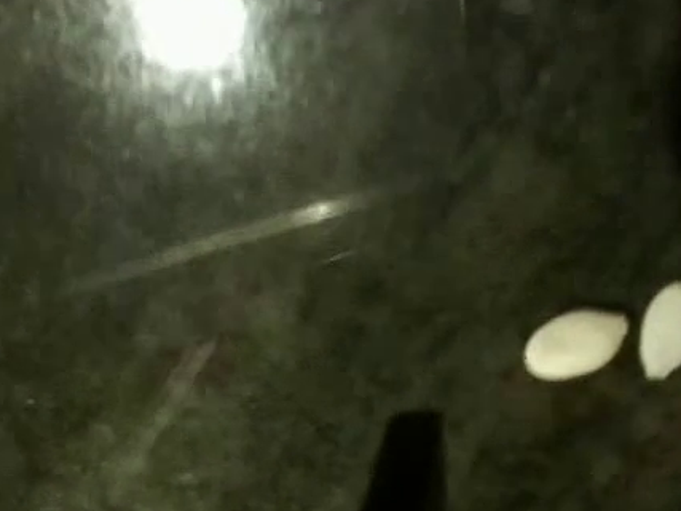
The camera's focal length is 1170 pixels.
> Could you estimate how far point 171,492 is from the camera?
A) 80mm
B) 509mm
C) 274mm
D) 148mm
C) 274mm
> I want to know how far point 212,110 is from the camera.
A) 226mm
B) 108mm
A) 226mm
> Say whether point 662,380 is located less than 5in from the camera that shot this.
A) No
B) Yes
A) No
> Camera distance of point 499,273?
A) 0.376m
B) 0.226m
B) 0.226m
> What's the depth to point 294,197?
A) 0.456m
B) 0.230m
B) 0.230m
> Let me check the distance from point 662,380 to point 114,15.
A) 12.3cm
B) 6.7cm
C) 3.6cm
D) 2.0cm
A) 12.3cm
